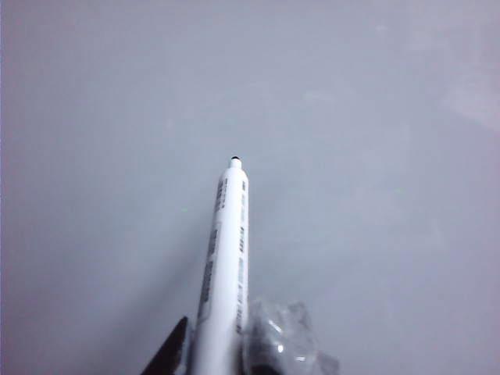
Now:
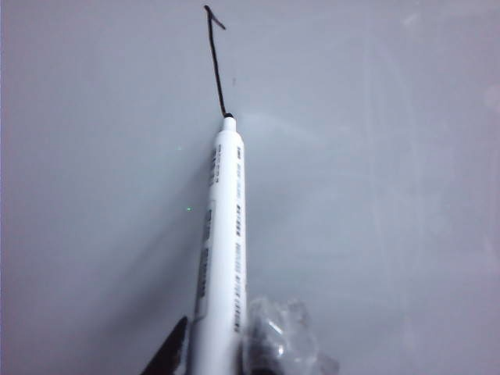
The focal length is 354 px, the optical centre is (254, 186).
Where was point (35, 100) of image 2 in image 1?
[99, 135]
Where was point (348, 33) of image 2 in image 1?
[266, 99]
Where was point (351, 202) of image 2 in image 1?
[278, 186]
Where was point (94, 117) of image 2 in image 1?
[133, 143]
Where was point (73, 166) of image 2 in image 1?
[120, 172]
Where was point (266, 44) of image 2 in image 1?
[227, 103]
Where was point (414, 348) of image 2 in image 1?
[323, 272]
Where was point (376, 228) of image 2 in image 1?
[293, 200]
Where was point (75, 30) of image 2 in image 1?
[123, 97]
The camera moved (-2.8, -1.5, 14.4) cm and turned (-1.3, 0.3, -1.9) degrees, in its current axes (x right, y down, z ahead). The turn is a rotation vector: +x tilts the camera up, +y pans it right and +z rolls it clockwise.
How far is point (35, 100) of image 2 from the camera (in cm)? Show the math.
Match in image 1: (99, 135)
Lens distortion: small
With the camera's turn undone = (99, 135) rotated by (1.3, -0.3, 1.9) degrees = (98, 121)
Shift in x = 98 - 35 = 63 px
Pixels from centre = 98 - 254 = -156 px
Depth = (focal length × move right - pixels from centre × move ahead) / shift = (354 × (-2.8) - (-156) × 14.4) / 63 = (-991.2 - (-2246.4)) / 63 = 1255.2 / 63 = 19.9 cm
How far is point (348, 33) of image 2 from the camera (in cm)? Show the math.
Match in image 1: (266, 99)
Lens distortion: small
With the camera's turn undone = (266, 99) rotated by (1.3, -0.3, 1.9) degrees = (267, 91)
Shift in x = 267 - 348 = -81 px
Pixels from centre = 267 - 254 = 13 px
Depth = (focal length × move right - pixels from centre × move ahead) / shift = (354 × (-2.8) - 13 × 14.4) / (-81) = (-991.2 - 187.2) / (-81) = -1178.4 / (-81) = 14.5 cm
